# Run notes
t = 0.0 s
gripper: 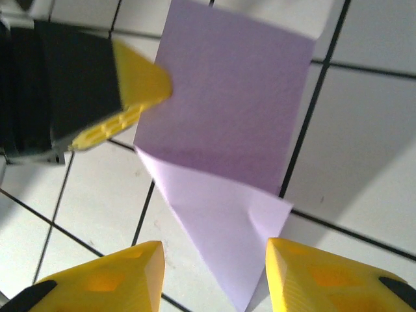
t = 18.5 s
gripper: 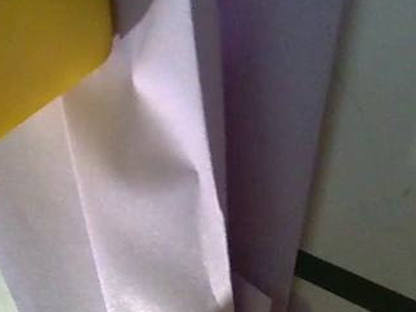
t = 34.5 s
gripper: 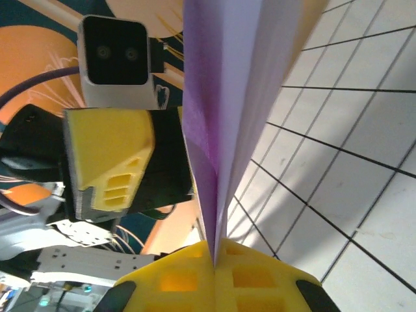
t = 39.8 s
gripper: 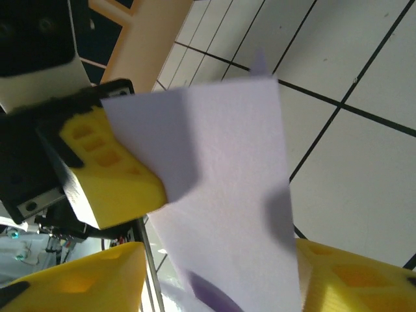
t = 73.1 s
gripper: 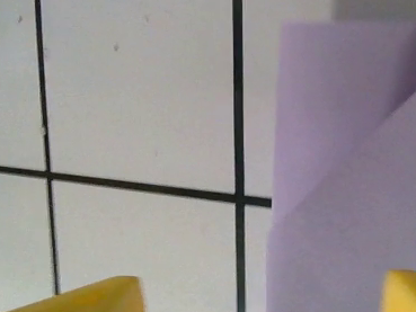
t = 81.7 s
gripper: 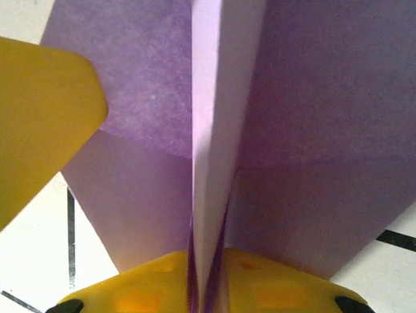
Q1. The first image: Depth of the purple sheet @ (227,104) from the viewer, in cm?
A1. About 16.1 cm

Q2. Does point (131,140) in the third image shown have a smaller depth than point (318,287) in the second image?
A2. No

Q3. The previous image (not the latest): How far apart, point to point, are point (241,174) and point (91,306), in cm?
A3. About 9.1 cm

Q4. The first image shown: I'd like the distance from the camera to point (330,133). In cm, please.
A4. About 16.5 cm

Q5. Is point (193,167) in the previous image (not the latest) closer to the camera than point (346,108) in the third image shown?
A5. Yes

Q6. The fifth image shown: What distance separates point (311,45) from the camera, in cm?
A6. About 14.2 cm

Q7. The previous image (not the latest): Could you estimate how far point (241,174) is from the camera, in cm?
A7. About 16.3 cm

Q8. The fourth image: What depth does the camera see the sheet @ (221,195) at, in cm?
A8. About 8.4 cm

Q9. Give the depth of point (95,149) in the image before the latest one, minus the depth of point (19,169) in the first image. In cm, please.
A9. -8.7 cm

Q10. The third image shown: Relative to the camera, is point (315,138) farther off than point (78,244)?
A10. Yes

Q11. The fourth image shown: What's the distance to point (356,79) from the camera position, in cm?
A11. About 19.7 cm

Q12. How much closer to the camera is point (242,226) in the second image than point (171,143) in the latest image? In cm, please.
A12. 2.9 cm

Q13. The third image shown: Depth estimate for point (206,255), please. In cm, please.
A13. About 7.7 cm

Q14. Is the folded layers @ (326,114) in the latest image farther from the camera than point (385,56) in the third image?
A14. No

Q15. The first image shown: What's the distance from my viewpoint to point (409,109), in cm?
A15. About 14.9 cm

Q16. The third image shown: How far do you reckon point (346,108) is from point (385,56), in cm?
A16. About 9.2 cm

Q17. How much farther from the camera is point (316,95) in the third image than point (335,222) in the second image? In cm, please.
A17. 44.0 cm

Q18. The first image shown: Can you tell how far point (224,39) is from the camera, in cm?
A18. About 15.9 cm

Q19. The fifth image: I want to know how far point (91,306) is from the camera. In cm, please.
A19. About 8.0 cm

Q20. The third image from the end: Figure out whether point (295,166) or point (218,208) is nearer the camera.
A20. Point (218,208)

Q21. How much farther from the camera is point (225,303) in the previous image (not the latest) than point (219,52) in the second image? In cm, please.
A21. 10.4 cm

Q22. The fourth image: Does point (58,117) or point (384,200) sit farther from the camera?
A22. Point (384,200)

